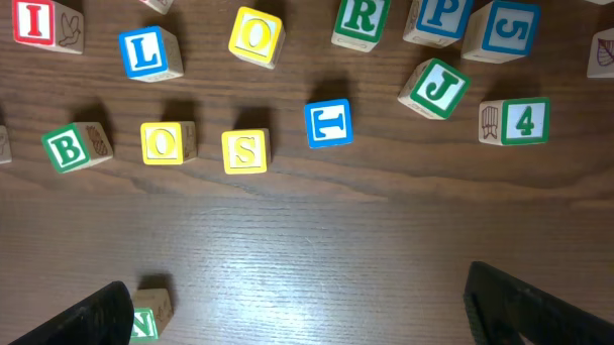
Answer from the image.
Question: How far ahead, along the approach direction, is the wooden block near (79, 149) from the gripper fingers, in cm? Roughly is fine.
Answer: 15 cm.

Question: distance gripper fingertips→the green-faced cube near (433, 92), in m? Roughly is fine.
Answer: 0.18 m.

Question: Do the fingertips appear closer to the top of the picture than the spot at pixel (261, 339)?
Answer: Yes.

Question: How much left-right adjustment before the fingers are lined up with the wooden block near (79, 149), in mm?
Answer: Left by 153 mm.

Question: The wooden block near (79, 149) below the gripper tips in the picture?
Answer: No.

